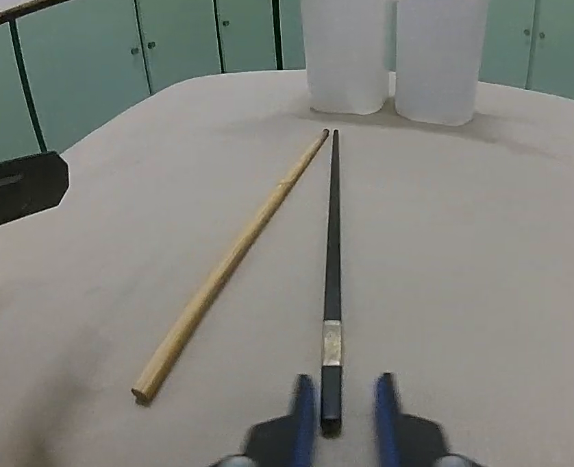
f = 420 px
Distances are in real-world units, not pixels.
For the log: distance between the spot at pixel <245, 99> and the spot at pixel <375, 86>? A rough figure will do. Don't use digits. one hundred forty-five millimetres
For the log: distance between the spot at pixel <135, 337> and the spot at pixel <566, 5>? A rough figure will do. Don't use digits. one thousand eight hundred twenty-one millimetres
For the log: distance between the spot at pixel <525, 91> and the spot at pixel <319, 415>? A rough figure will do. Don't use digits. four hundred fifty-two millimetres
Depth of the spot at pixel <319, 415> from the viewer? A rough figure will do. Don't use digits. one hundred twenty-one millimetres
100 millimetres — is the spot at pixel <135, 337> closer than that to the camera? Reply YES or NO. NO
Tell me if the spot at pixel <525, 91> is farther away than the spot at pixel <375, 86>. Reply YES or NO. YES
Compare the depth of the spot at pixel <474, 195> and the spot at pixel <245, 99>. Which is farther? the spot at pixel <245, 99>
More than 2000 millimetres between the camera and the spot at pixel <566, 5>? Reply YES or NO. NO
